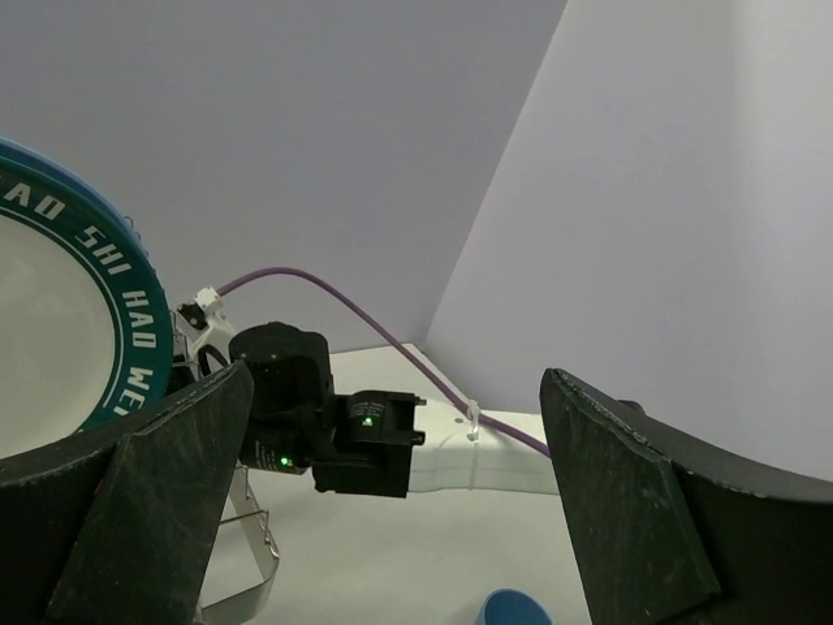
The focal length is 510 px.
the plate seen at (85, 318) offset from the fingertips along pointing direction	87mm.
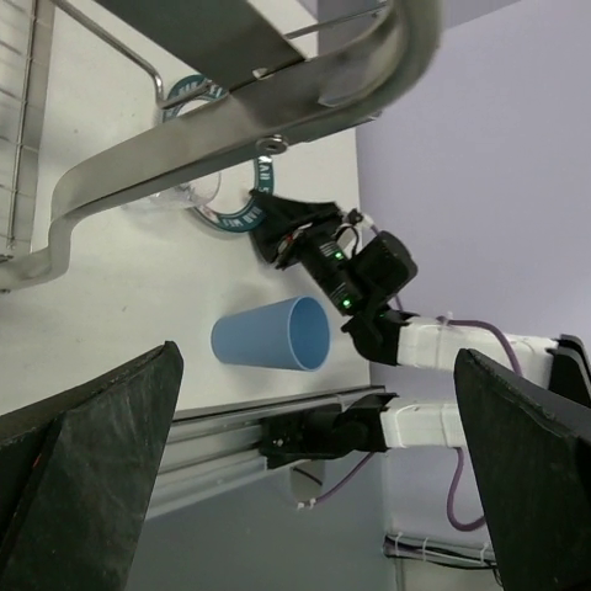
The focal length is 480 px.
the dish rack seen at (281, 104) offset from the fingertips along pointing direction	49mm.
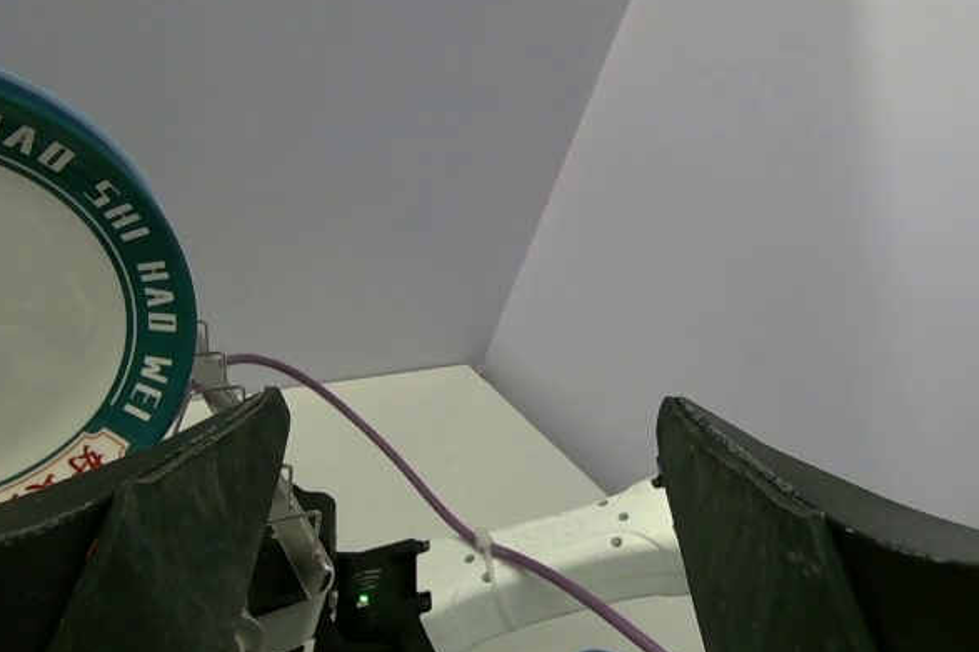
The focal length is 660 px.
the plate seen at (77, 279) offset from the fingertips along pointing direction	113mm.
